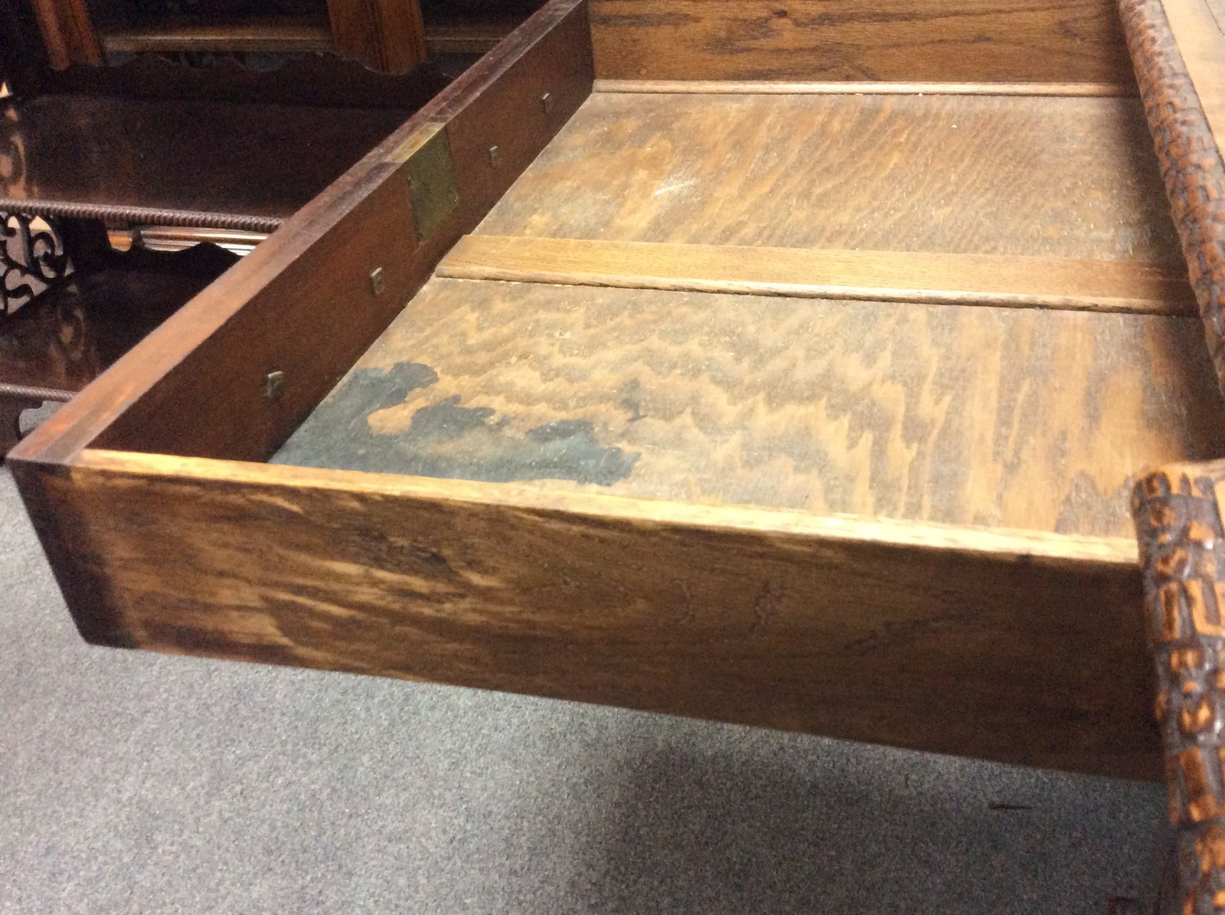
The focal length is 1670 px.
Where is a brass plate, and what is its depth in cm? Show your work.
Position in the image: (430, 179)
Edge pixels: (430, 125), (432, 234)
Apparent size = sqrt((432 - 430)^2 + (234 - 125)^2) = 109 px
Actual size: about 6.9 cm
Depth = focal length * actual size / apparent size = 1670 * 6.9 / 109 = 105.7 cm
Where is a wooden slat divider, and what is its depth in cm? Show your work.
Position in the image: (824, 272)
Edge pixels: (444, 259), (1191, 296)
Apparent size = sqrt((1191 - 444)^2 + (296 - 259)^2) = 748 px
Actual size: about 46.3 cm
Depth = focal length * actual size / apparent size = 1670 * 46.3 / 748 = 103.4 cm
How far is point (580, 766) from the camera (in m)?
1.35
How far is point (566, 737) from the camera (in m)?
1.37
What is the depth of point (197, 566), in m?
0.78
